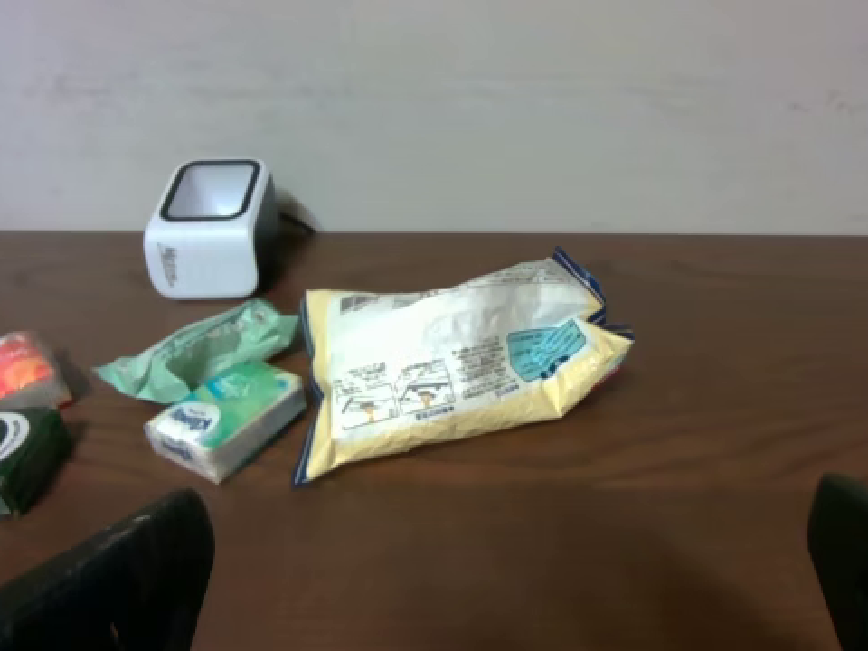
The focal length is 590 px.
Which side edge of the image is the light green wrapper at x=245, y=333 not close to, right or left? Right
Want the light green wrapper closer to the image centre? Push it from which side, left or right? Left
